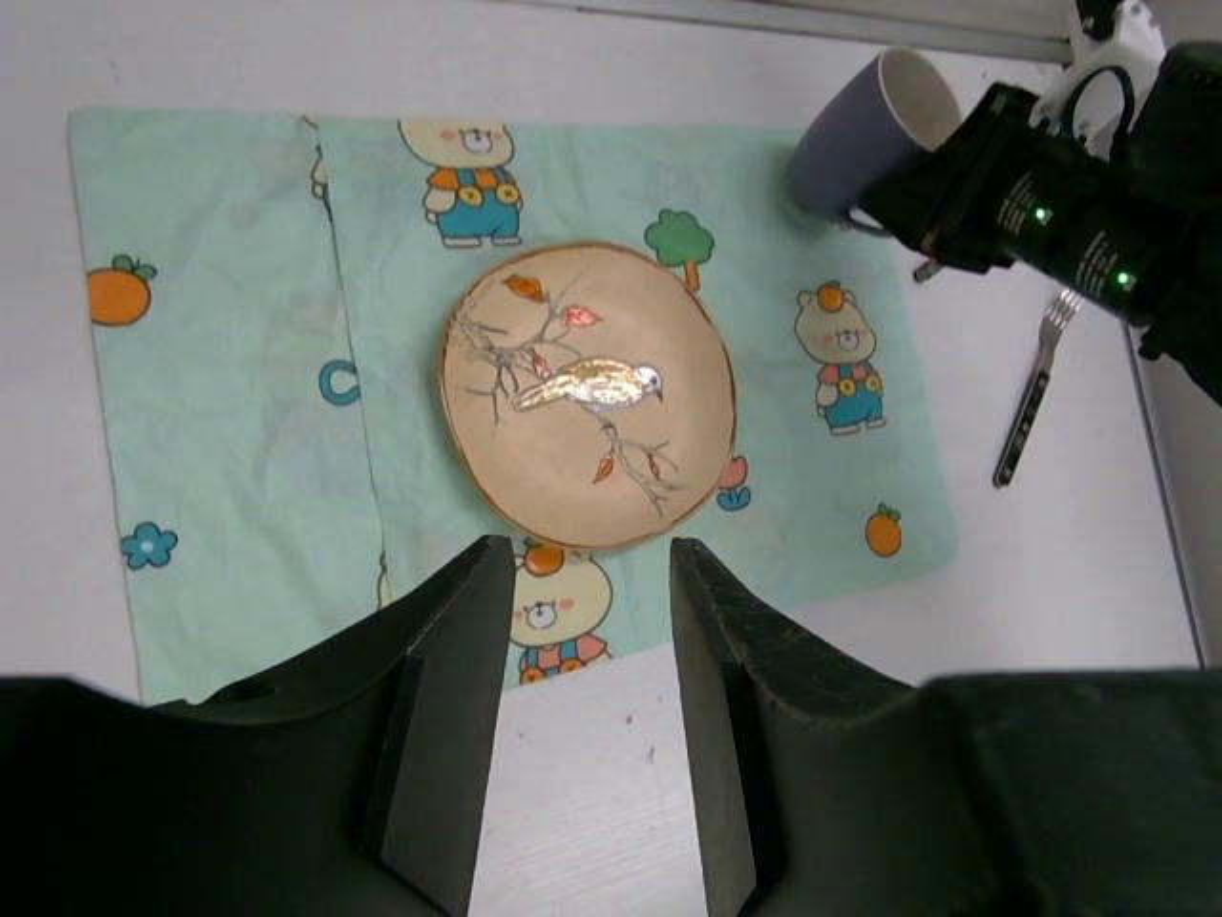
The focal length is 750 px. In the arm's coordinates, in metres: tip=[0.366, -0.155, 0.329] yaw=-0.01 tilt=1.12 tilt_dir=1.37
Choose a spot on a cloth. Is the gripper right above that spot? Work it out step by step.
Cloth: pixel (281, 262)
Spot straight below the gripper: (407, 592)
Error right in the picture ≈ -0.082 m
Error up in the picture ≈ 0.187 m
Picture right, in the arm's axes = (cos(yaw), sin(yaw)) = (cos(-0.01), sin(-0.01)) = (1.000, -0.010)
Picture up, in the arm's axes = (-sin(yaw), cos(yaw)) = (0.010, 1.000)
Move = error right × picture right + error up × picture up = -0.082 × (1.000, -0.010) + 0.187 × (0.010, 1.000) = (-0.080, 0.188) m
Goal = tip + move = (0.366, -0.155) + (-0.080, 0.188) = (0.286, 0.033) m
Distance to move = √((-0.080)² + 0.188²) = 0.204 m
Lined up (within 0.02 m)? 0.204 ≥ 0.02, so no
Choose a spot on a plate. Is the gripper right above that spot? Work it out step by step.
Plate: pixel (587, 377)
Spot straight below the gripper: (407, 592)
Error right in the picture ≈ 0.106 m
Error up in the picture ≈ 0.138 m
Picture right, in the arm's axes = (cos(yaw), sin(yaw)) = (cos(-0.01), sin(-0.01)) = (1.000, -0.010)
Picture up, in the arm's axes = (-sin(yaw), cos(yaw)) = (0.010, 1.000)
Move = error right × picture right + error up × picture up = 0.106 × (1.000, -0.010) + 0.138 × (0.010, 1.000) = (0.107, 0.137) m
Goal = tip + move = (0.366, -0.155) + (0.107, 0.137) = (0.473, -0.018) m
Distance to move = √(0.107² + 0.137²) = 0.174 m
Lined up (within 0.02 m)? 0.174 ≥ 0.02, so no
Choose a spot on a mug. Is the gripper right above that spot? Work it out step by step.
Mug: pixel (884, 94)
Spot straight below the gripper: (407, 592)
Error right in the picture ≈ 0.259 m
Error up in the picture ≈ 0.305 m
Picture right, in the arm's axes = (cos(yaw), sin(yaw)) = (cos(-0.01), sin(-0.01)) = (1.000, -0.010)
Picture up, in the arm's axes = (-sin(yaw), cos(yaw)) = (0.010, 1.000)
Move = error right × picture right + error up × picture up = 0.259 × (1.000, -0.010) + 0.305 × (0.010, 1.000) = (0.262, 0.302) m
Goal = tip + move = (0.366, -0.155) + (0.262, 0.302) = (0.628, 0.147) m
Distance to move = √(0.262² + 0.302²) = 0.400 m
Lined up (within 0.02 m)? 0.400 ≥ 0.02, so no
